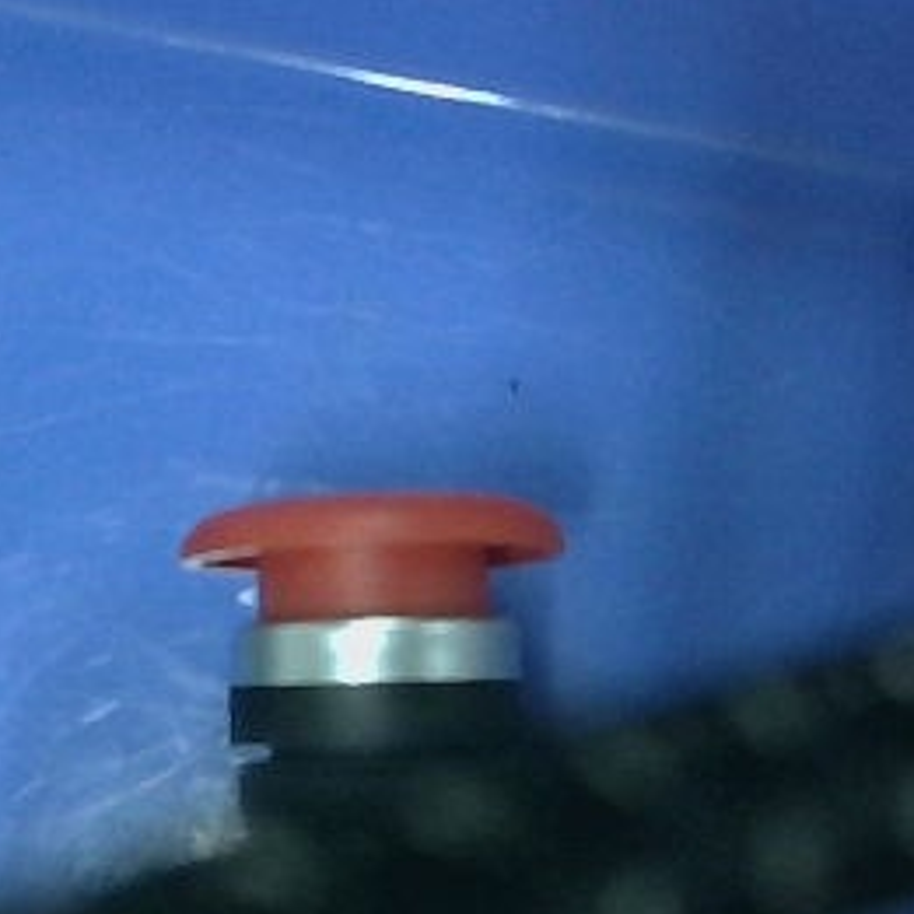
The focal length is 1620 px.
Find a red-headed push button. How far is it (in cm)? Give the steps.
Location: (383, 551)
Edge pixels: (187, 560), (558, 552)
Apparent size = √((558 − 187)² + (560 − 552)²) = 371 px
Actual size ≈ 3.7 cm
Depth = focal length × actual size ÷ apparent size = 1620 × 3.7 ÷ 371 = 16.2 cm
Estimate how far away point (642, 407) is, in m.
0.181
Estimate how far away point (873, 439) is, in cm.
17.8
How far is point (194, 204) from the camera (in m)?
0.189
